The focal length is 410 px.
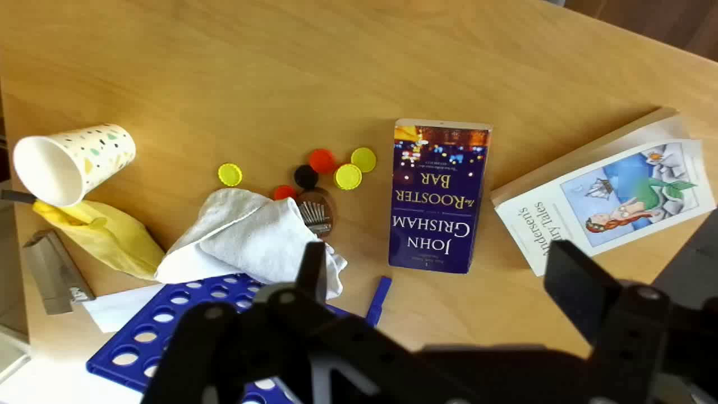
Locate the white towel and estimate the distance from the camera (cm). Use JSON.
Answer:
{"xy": [252, 230], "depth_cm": 50.8}

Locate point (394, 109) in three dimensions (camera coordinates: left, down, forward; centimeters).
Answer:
(-3.9, -11.3, 48.5)

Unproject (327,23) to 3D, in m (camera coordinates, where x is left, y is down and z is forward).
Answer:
(0.038, -0.202, 0.459)

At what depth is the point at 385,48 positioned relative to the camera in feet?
1.50

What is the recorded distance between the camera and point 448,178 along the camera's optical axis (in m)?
0.48

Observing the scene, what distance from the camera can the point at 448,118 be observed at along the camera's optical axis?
18.83 inches

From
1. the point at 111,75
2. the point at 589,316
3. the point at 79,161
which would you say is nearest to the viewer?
the point at 589,316

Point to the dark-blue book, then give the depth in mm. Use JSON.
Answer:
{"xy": [440, 196], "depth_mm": 491}

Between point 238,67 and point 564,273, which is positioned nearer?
point 564,273

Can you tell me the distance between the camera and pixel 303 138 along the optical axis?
523 millimetres

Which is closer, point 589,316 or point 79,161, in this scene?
point 589,316

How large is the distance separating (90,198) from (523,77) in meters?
0.64

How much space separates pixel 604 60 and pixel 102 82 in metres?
0.60

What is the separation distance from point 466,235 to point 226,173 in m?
0.33

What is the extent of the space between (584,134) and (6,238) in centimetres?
115.9

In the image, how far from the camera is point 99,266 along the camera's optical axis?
0.69 m

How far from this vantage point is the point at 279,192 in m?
0.56

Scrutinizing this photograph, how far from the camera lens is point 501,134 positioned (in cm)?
47.5

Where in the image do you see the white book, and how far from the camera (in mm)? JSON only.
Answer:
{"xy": [608, 202], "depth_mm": 454}

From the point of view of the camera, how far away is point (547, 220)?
0.48 metres

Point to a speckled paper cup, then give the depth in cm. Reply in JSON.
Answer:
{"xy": [107, 148], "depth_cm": 52.4}
